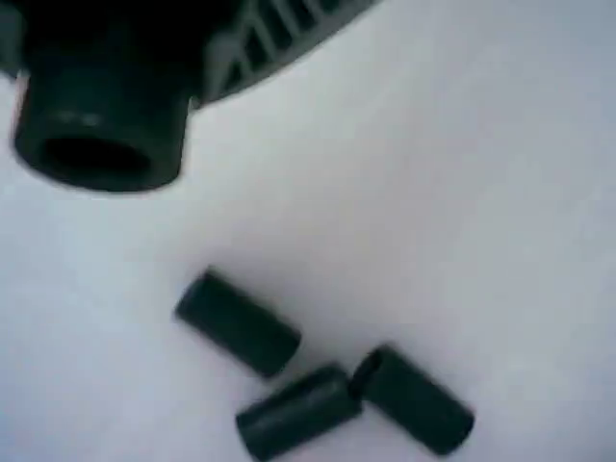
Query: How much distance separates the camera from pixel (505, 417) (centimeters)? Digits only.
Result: 26.7
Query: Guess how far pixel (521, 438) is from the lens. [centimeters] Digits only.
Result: 26.4
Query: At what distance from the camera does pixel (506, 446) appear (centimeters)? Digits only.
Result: 26.2
